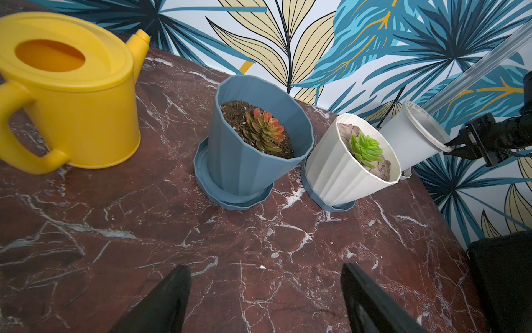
Along the gripper's forward direction, how far do the fingertips have left to the succulent at (265, 130) (meters)? Return JSON. -> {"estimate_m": 0.178}
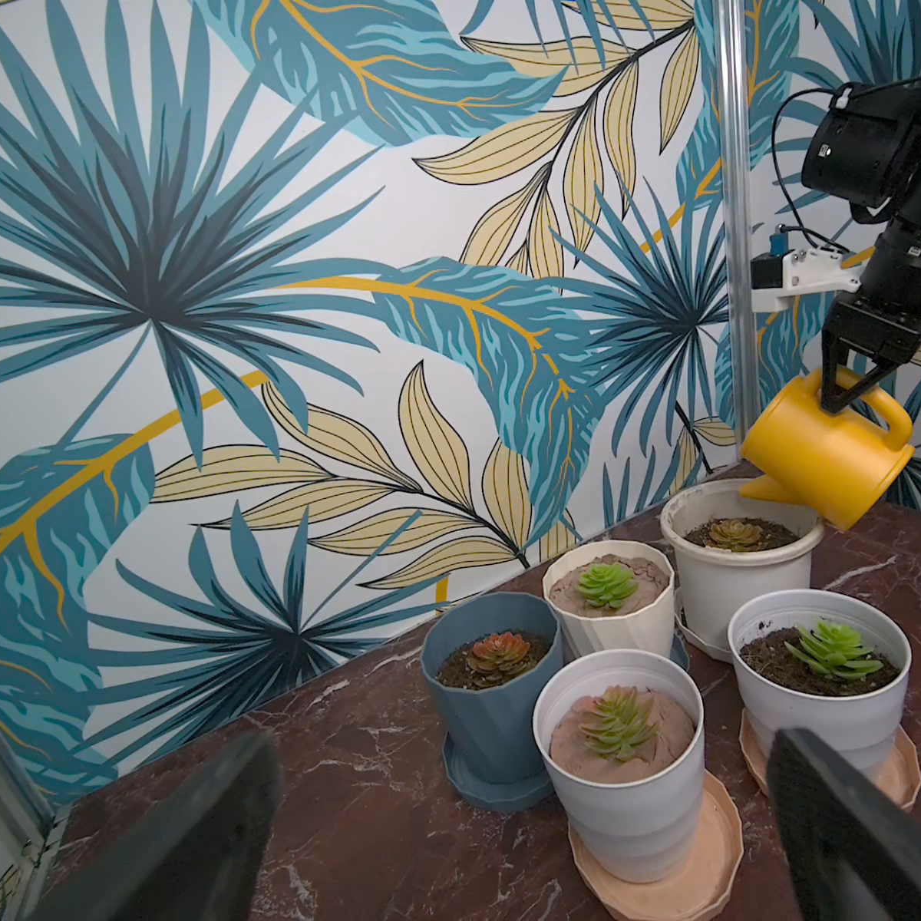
Along the gripper's forward direction, how far do the fingertips have left to the blue pot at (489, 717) (meters)? Return JSON. -> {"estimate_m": 0.237}
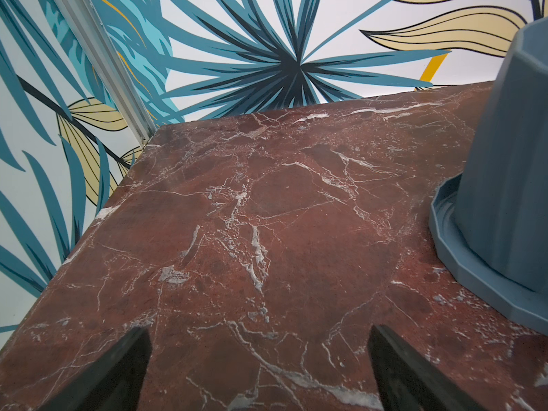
Along the gripper's forward direction, how far do the fingertips have left to the ribbed pot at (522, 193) (meters)? Return JSON. -> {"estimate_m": 0.048}
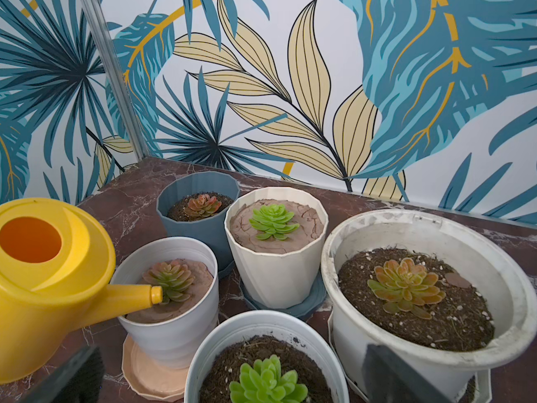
Along the gripper's forward direction, how far do the fingertips have left to the pink-tinged succulent at (403, 286) (meters)? Return JSON. -> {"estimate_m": 0.149}
